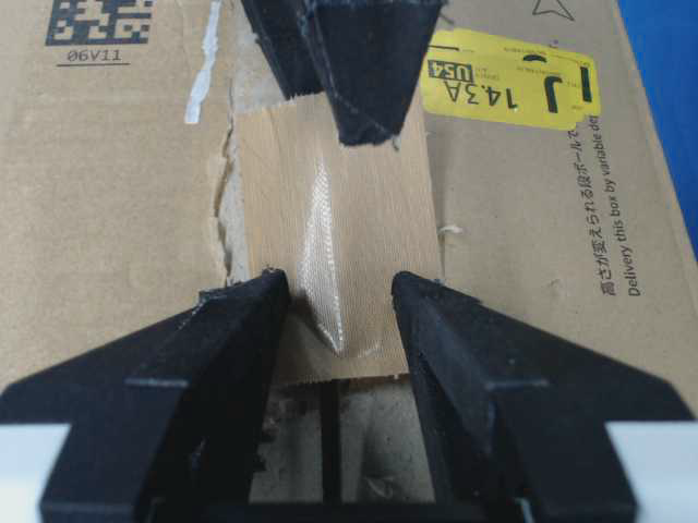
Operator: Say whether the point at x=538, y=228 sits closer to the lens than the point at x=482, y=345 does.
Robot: no
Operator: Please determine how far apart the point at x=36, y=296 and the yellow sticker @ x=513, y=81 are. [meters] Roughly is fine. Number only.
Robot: 0.15
